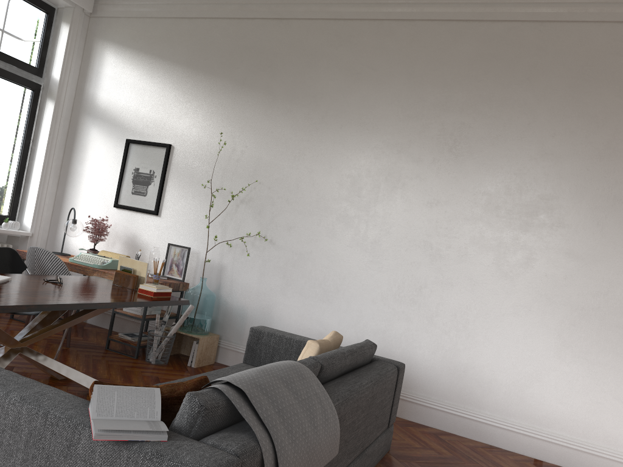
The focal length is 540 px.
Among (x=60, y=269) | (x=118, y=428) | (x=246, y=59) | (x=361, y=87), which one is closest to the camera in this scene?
(x=118, y=428)

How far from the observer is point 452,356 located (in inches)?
187

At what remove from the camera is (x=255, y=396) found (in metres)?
2.04

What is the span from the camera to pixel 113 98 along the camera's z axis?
6.45 m

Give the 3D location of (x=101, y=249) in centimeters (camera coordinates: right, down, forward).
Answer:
(-246, 5, 634)

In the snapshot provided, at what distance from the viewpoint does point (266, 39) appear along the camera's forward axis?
18.7 feet

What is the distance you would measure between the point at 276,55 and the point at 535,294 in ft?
11.4

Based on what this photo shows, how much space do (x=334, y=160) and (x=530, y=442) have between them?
3.04 metres

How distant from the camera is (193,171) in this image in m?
5.93

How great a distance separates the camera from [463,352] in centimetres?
471

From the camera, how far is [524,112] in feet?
15.3

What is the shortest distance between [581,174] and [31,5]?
6186mm

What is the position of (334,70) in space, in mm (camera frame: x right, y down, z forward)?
(234, -1748, 5383)

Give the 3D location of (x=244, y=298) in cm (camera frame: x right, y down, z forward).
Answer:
(-69, 55, 557)

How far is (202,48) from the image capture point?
6012 millimetres

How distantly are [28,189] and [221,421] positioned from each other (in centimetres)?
570

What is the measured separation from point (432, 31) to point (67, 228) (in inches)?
168

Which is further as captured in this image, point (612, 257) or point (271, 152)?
point (271, 152)

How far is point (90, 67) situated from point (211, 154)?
2165 mm

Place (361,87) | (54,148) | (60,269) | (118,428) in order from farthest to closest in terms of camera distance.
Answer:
(54,148) > (361,87) > (60,269) > (118,428)

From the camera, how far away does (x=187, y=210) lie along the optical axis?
5.92 metres

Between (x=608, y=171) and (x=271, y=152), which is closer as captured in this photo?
(x=608, y=171)

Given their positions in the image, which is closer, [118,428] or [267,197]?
[118,428]
